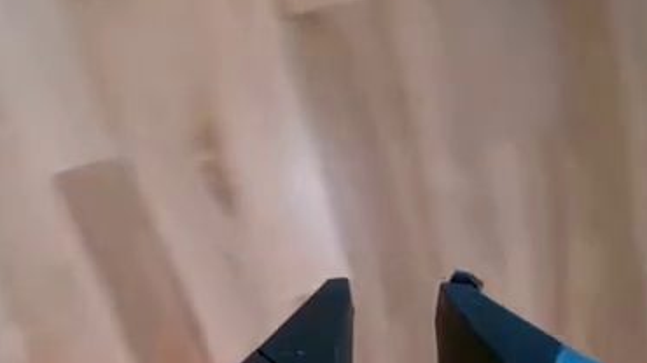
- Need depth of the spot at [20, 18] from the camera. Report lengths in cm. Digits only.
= 27
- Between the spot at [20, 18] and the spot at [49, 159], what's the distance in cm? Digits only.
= 7
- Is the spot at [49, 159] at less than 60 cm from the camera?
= yes
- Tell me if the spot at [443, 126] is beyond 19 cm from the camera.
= yes
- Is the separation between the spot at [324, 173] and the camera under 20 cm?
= no
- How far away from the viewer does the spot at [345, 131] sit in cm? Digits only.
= 29
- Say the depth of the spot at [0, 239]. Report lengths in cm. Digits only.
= 30
